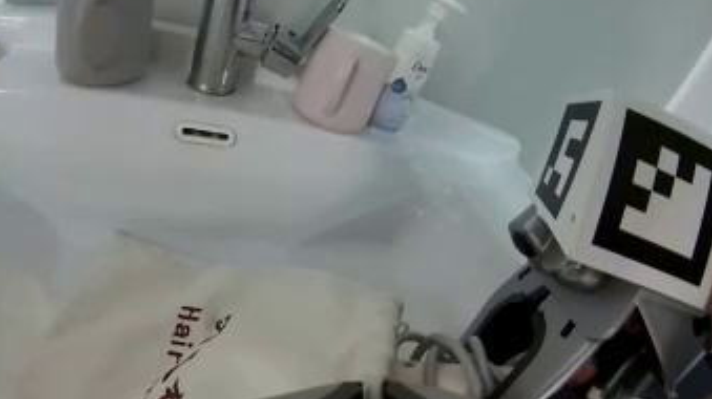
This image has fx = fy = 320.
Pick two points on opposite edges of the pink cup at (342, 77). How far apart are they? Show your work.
Real size ≈ 9.4 cm
Edge pixels: (321, 127), (361, 36)
Size in the image = √((361 − 321)² + (127 − 36)²) = 99 px
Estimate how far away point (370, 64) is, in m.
0.28
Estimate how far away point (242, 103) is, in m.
0.28
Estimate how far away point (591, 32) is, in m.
0.55
